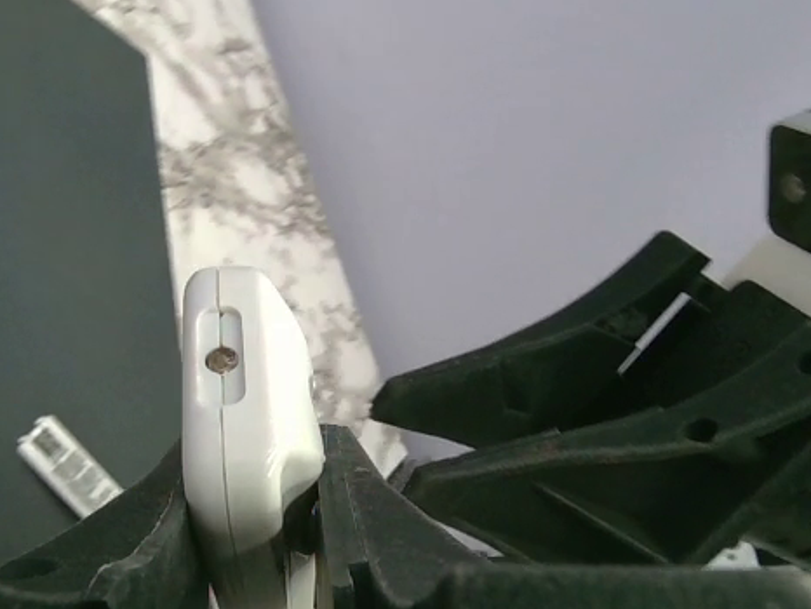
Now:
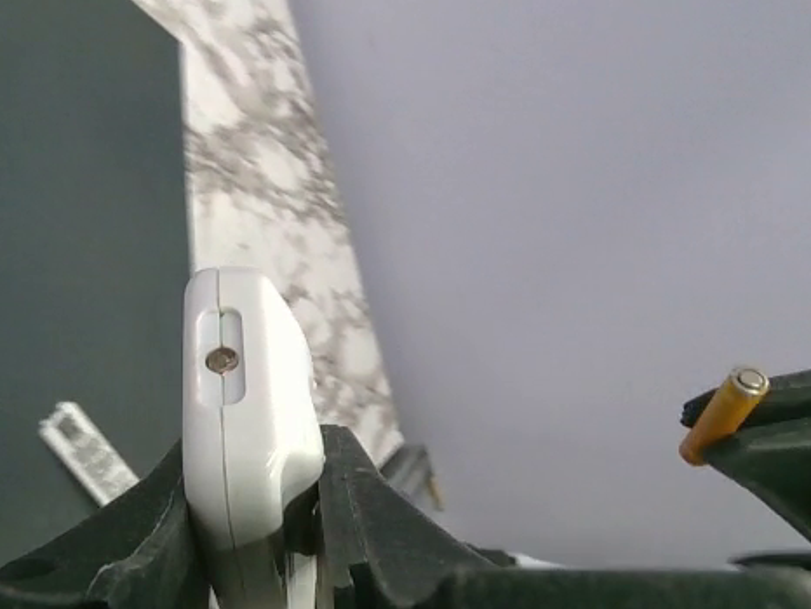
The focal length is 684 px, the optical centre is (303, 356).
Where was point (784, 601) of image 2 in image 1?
on the gripper
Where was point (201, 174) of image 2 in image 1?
[177, 190]
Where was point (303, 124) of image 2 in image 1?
[280, 140]
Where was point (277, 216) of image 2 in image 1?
[260, 230]
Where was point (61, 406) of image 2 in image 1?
[40, 421]
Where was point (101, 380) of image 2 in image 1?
[82, 393]
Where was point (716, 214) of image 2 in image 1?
[704, 196]
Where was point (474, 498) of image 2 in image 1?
hidden
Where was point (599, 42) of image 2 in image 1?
[569, 35]
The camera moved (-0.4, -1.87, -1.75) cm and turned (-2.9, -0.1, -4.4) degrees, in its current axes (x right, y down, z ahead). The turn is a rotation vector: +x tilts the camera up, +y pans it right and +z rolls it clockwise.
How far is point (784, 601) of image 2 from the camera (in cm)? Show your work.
Match in image 1: it moves with the camera, so can't triangulate
Depth by eye ≈ 3.3 cm
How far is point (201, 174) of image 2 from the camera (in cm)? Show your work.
Match in image 1: (177, 190)
Lens distortion: small
With the camera's turn undone = (177, 190) rotated by (2.9, 0.1, 4.4) degrees = (191, 144)
Parallax in y = 144 - 174 = -30 px
Pixels from centre = 144 - 356 = -212 px
Depth = (focal length * move down - pixels from centre * move ahead) / parallax = (684 * (-1.87) - (-212) * (-1.75)) / (-30) = (-1279.08 - 371) / (-30) = -1650.08 / (-30) = 55.0 cm
